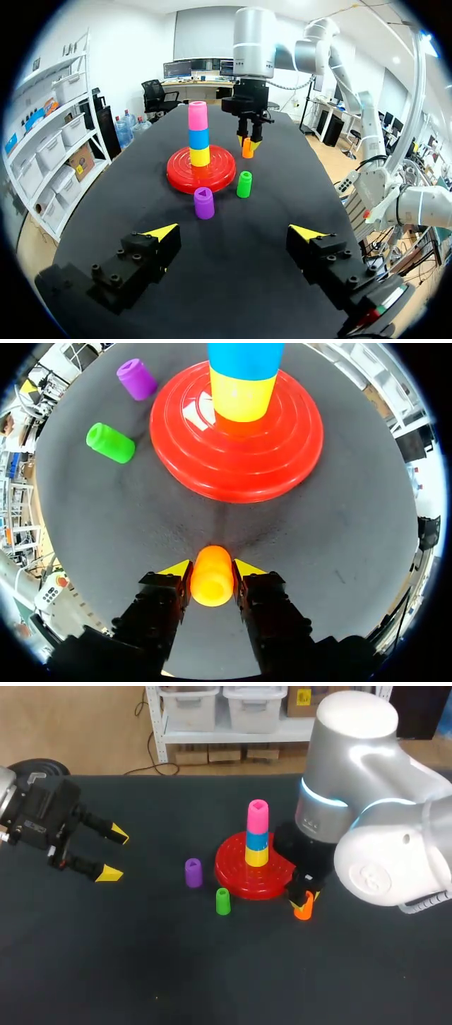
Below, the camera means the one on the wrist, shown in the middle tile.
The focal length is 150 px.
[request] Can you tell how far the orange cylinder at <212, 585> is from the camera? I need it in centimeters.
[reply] About 7.6 cm
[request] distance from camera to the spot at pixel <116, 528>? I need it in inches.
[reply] About 5.3 in
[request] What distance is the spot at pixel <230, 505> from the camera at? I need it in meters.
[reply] About 0.125 m
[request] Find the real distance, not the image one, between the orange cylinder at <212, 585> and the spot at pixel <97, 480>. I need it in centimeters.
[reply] About 17.5 cm
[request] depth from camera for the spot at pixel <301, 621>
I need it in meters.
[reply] About 0.042 m
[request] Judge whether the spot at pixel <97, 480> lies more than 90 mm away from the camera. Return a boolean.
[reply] True
